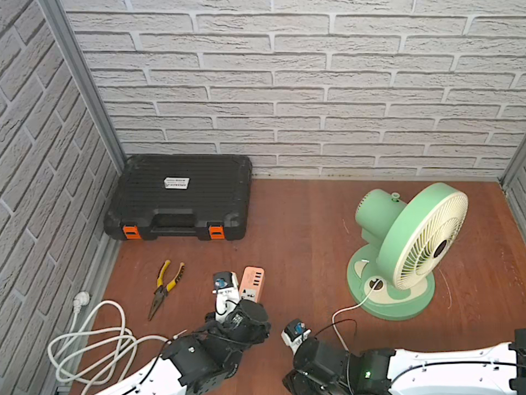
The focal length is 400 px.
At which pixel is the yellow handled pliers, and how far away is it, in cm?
(161, 290), 97.7 cm
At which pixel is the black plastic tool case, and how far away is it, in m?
(204, 195), 1.103 m
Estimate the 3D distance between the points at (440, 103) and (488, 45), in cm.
17.5
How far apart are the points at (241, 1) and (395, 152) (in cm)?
60.1
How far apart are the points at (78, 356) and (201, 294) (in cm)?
29.2
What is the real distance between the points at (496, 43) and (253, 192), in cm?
73.7
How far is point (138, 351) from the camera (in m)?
0.885
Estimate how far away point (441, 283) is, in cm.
100.3
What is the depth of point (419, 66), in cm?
98.1
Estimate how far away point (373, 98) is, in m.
1.053
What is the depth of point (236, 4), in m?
0.867
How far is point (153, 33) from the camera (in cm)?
92.0
